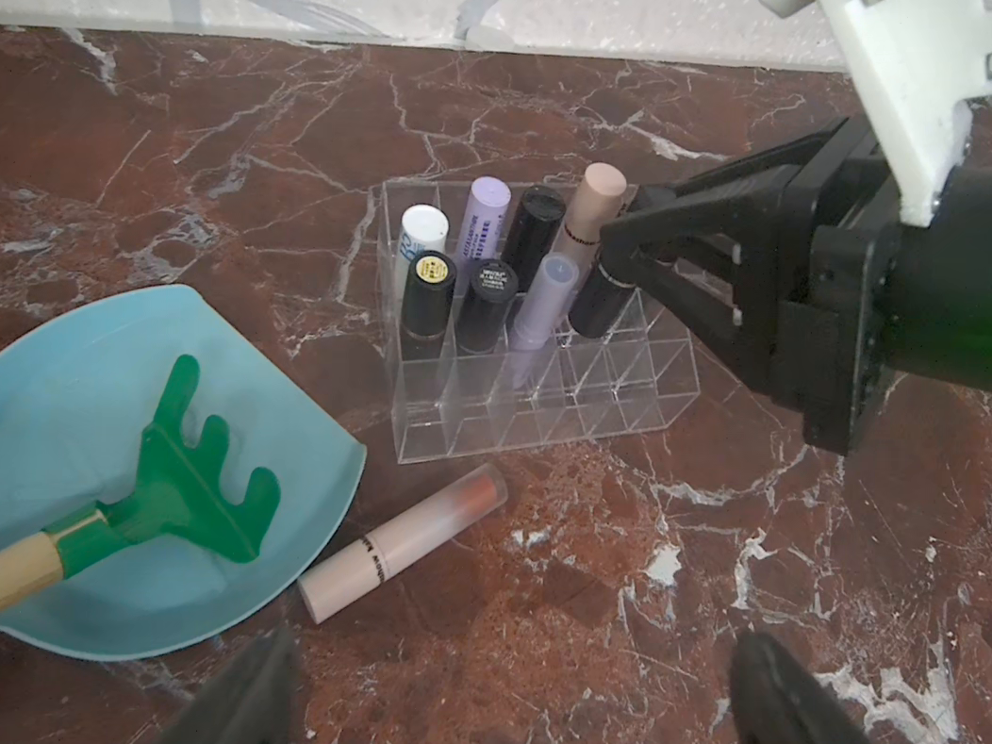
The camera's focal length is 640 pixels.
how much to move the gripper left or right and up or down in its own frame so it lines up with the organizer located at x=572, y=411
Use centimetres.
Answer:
Right by 3.2 centimeters, then down by 9.9 centimeters.
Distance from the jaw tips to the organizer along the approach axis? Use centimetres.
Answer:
19.9 centimeters.
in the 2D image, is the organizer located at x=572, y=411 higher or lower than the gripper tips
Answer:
Higher.
